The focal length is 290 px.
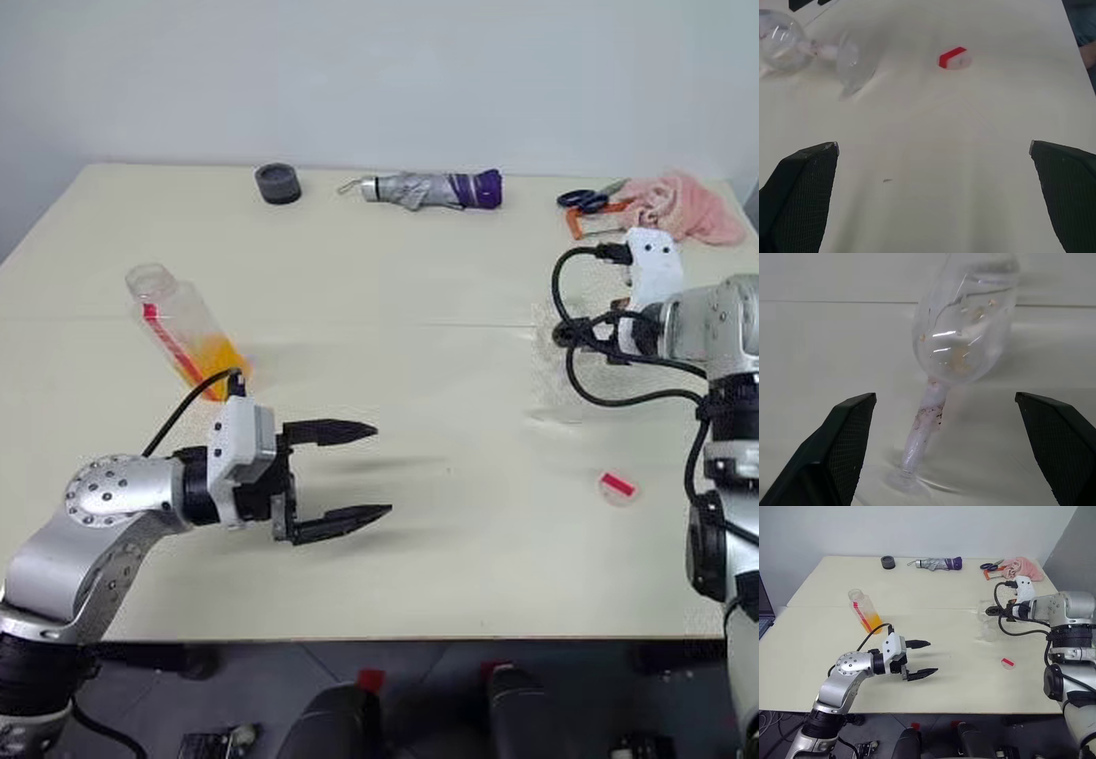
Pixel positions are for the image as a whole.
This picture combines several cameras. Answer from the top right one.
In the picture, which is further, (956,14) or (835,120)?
(956,14)

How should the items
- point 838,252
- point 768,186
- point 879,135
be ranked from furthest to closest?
1. point 879,135
2. point 838,252
3. point 768,186

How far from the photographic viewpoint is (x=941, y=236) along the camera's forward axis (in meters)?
0.178

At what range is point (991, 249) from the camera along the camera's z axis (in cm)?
17.2

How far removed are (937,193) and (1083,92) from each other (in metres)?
0.193

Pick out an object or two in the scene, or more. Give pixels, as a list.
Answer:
- wine glass (797,52)

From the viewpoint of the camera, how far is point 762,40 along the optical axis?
0.316 metres

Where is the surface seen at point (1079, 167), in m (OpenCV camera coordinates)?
(0.040, 0.011, 0.078)

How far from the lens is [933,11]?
0.482 meters

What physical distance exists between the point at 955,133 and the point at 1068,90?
5.32 inches

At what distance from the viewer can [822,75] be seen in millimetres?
332

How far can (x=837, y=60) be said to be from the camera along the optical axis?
29.2 centimetres

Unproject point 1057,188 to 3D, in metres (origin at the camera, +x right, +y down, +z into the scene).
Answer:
(0.039, 0.019, 0.089)

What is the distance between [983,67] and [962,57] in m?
0.027

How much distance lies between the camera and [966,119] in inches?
10.40

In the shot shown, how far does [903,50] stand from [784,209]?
0.335 metres

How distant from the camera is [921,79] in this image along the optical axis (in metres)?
0.318

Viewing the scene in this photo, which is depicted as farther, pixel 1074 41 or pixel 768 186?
pixel 1074 41
